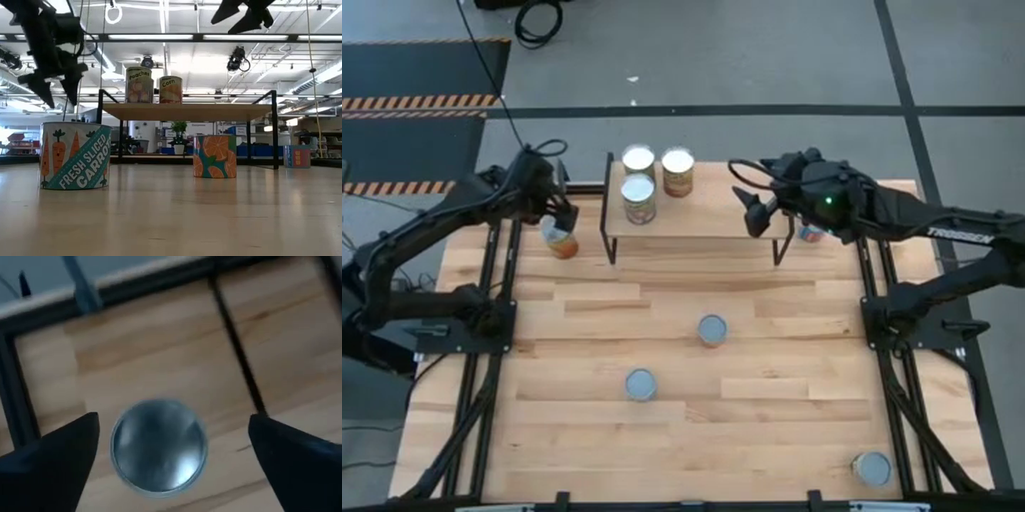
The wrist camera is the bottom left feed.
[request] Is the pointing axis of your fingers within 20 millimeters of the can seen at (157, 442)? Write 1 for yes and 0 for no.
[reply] 0
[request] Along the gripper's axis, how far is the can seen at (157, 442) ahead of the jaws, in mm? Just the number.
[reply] 39
